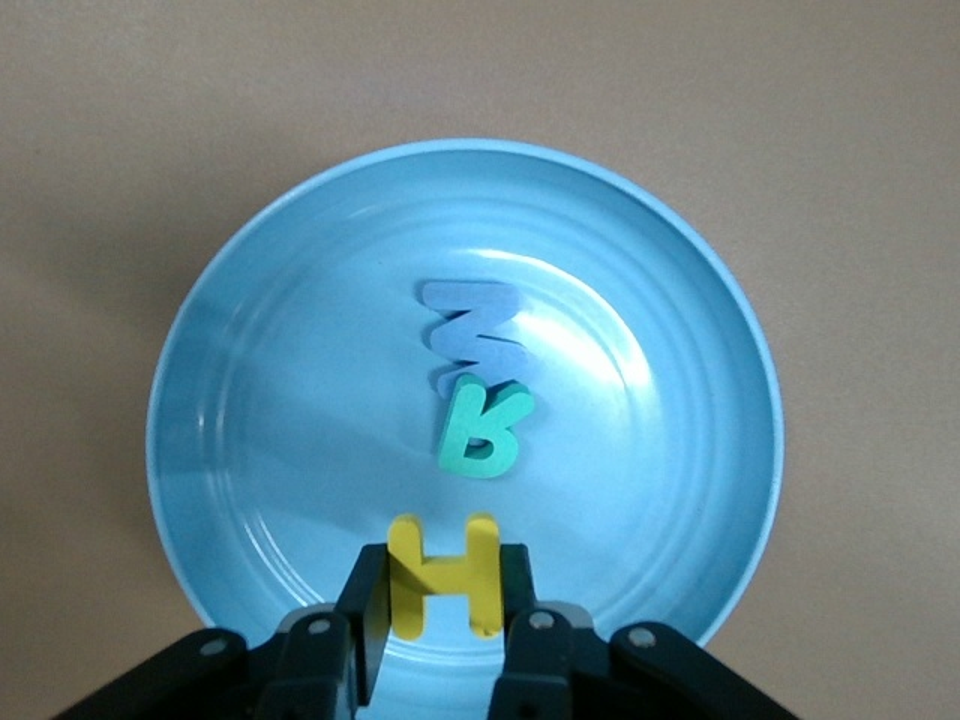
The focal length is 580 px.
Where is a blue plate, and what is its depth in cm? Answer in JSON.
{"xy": [297, 411], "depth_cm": 19.1}
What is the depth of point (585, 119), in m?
0.187
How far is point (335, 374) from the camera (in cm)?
19.0
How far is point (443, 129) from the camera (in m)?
0.186
